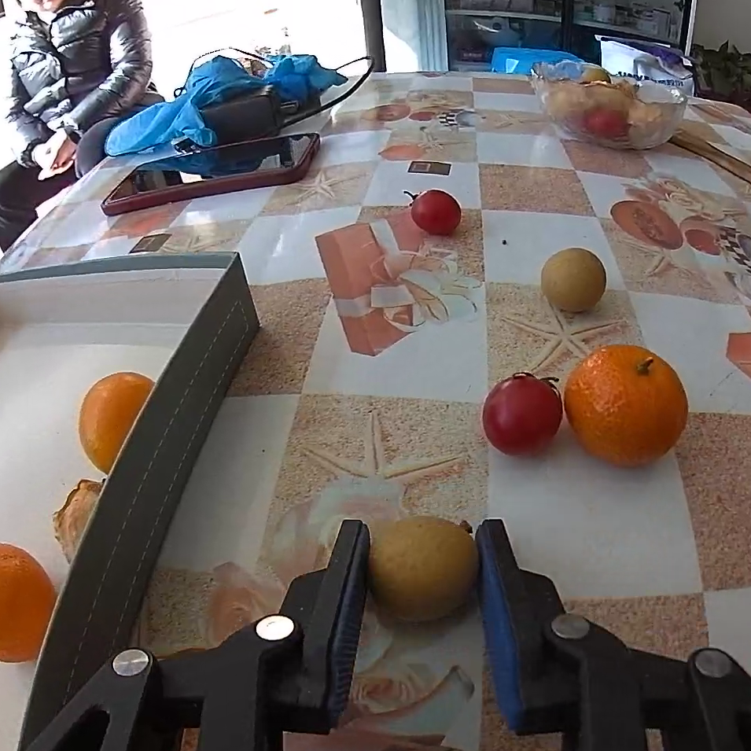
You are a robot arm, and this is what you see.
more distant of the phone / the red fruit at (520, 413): the phone
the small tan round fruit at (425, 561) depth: 10 cm
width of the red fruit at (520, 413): 2 cm
